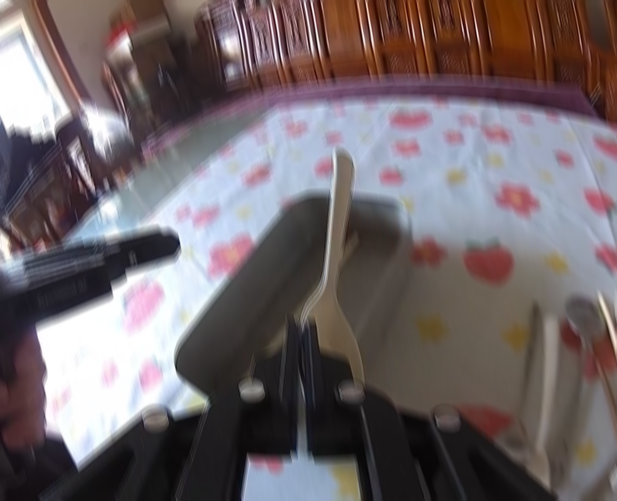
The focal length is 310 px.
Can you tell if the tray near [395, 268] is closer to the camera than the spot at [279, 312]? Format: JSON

{"result": true}

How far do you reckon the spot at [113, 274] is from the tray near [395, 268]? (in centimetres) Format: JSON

{"result_cm": 18}

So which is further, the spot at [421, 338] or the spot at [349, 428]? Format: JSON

{"result": "spot at [421, 338]"}

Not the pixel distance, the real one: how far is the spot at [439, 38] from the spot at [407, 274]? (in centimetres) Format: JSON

{"result_cm": 113}

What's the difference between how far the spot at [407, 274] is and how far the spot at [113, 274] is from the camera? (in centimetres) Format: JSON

{"result_cm": 12}

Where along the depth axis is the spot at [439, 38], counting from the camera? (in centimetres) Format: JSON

{"result_cm": 89}

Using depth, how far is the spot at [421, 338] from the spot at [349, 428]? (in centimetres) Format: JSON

{"result_cm": 17}

